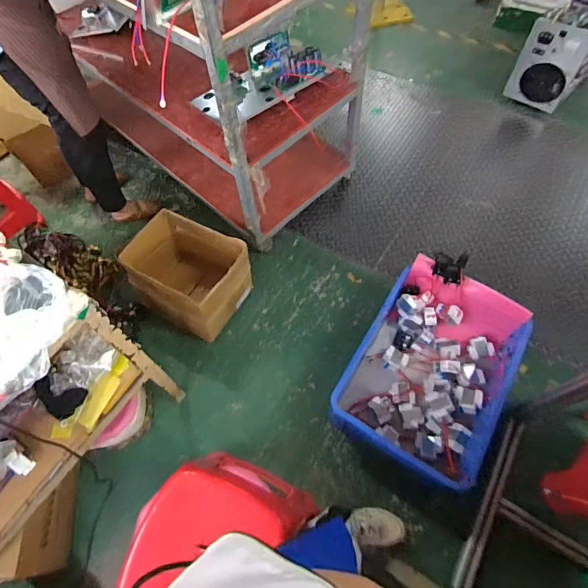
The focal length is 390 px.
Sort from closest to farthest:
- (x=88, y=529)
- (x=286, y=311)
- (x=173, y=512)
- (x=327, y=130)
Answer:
(x=173, y=512), (x=88, y=529), (x=286, y=311), (x=327, y=130)

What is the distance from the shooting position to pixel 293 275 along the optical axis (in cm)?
167.3

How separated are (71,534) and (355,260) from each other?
1367 millimetres

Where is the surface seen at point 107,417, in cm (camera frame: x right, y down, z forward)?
(-51.6, 33.6, 106.9)

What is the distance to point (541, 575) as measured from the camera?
1.126m

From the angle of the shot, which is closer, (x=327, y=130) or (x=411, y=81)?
(x=327, y=130)

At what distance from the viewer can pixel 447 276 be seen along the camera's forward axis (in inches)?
54.26

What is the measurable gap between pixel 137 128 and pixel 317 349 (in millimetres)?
1354

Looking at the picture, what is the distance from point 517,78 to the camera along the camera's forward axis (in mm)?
2077

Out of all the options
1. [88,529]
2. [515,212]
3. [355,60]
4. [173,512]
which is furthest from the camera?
[515,212]

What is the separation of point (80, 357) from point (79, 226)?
962 millimetres

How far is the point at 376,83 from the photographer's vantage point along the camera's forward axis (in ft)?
7.663

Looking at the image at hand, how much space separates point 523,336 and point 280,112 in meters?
1.088

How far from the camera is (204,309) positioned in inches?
51.53

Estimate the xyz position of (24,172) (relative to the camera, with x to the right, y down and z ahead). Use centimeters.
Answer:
(-148.5, -67.4, 200.2)

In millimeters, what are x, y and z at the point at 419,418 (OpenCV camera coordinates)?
(385, 382, 1310)

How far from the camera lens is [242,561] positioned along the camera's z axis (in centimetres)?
26.3

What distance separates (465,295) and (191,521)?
1.069 meters

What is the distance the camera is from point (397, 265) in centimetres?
165.7

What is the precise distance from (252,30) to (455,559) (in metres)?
1.541

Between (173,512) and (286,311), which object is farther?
(286,311)

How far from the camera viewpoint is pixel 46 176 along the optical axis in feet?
6.487

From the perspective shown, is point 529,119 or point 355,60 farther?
point 529,119
